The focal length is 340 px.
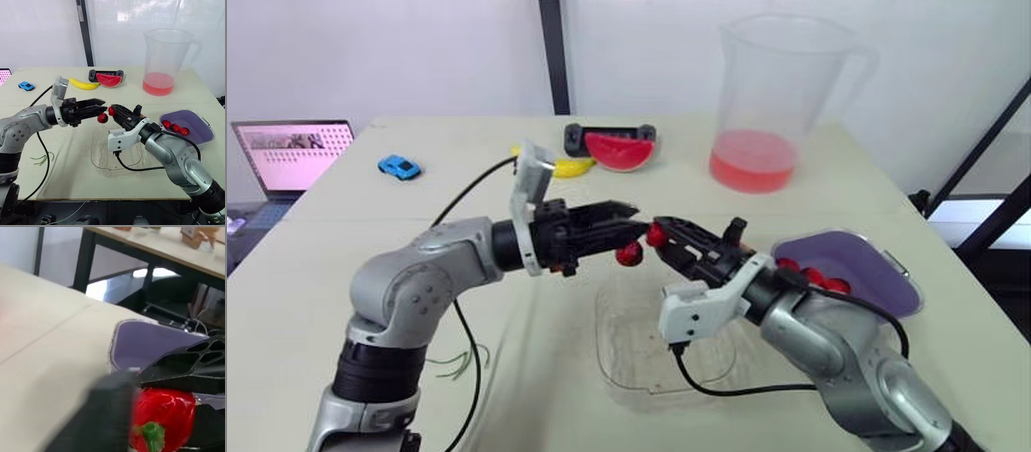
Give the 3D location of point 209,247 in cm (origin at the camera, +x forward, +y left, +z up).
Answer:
(142.9, -42.0, 40.2)

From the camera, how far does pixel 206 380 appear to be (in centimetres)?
11.8

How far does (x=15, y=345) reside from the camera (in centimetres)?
47.9

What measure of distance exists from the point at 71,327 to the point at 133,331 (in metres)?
0.142

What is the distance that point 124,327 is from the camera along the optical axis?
42.4 centimetres

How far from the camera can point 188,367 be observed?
0.124 meters

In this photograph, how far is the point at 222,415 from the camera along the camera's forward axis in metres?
0.135

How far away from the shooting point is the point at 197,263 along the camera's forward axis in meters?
1.208

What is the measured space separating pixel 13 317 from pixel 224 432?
467mm

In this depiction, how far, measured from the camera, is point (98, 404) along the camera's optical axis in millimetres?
75

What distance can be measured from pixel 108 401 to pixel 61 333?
1.516 ft

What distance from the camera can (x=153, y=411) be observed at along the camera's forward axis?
0.113m

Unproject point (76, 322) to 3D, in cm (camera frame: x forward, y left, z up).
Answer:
(57.2, 5.7, 2.7)

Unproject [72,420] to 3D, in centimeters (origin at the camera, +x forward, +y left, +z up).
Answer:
(7.4, 0.8, -1.7)

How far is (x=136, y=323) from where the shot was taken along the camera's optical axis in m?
0.442
